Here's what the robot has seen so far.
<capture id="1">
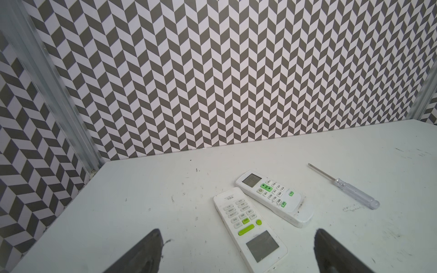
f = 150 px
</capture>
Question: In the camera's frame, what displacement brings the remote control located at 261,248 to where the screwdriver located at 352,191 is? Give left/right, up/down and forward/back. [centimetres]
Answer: right 19.2 / up 5.0 / forward 8.7

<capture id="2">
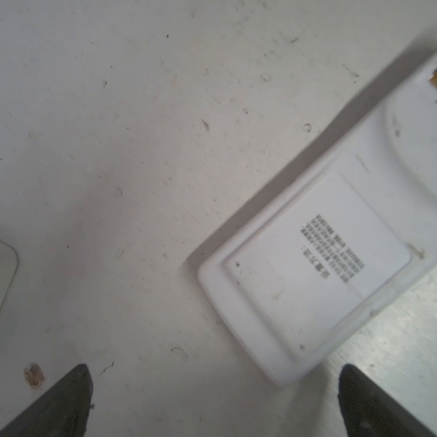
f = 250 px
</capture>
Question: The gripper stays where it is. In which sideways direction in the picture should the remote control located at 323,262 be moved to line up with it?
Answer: left

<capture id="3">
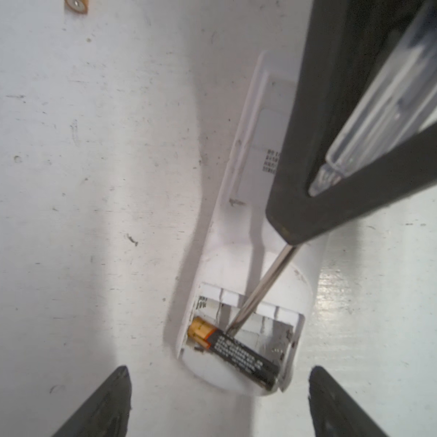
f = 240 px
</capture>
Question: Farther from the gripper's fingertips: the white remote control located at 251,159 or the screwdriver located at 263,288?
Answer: white remote control

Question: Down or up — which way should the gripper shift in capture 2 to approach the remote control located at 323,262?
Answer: up

